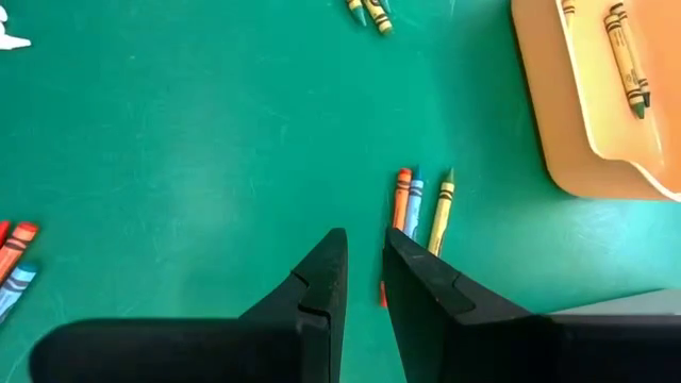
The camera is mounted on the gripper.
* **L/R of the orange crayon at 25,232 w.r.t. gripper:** left
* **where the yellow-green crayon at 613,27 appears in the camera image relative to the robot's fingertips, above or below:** above
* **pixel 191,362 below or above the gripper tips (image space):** below
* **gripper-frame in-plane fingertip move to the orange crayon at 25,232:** 18.0 cm to the left, 3.1 cm down
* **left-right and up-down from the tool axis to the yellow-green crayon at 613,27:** 22.0 cm to the right, 8.2 cm up
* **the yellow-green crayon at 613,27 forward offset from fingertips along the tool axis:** 22.1 cm
